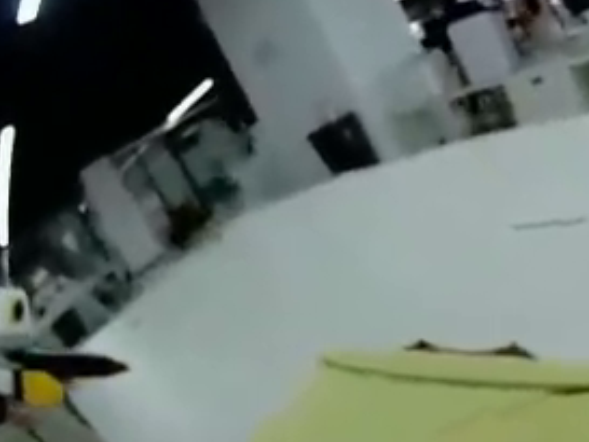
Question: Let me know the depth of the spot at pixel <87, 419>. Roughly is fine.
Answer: 36 inches

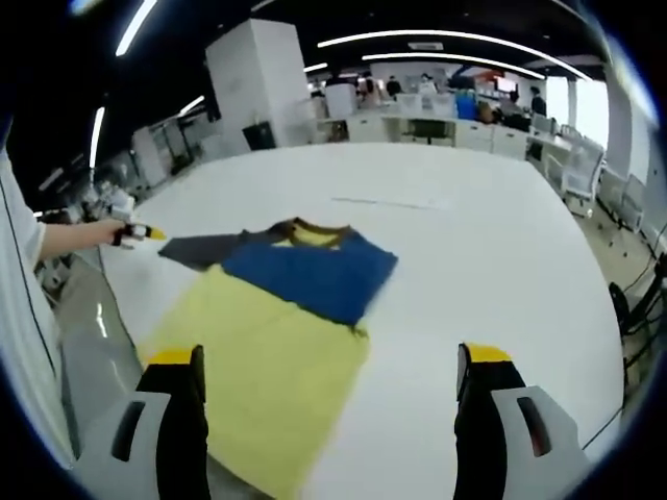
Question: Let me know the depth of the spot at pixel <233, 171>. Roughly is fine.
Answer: 43 inches

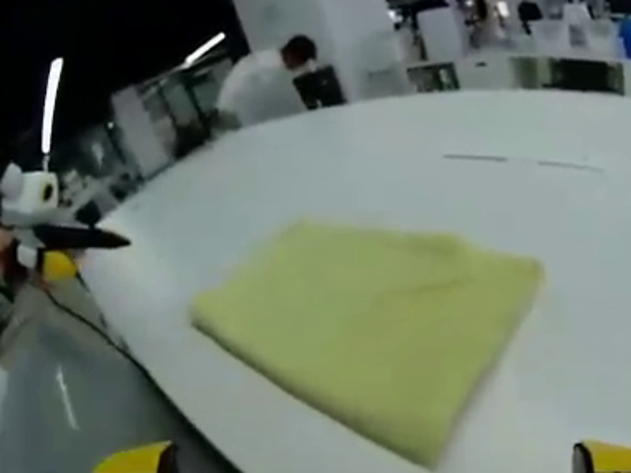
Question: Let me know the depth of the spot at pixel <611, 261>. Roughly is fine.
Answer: 10 inches

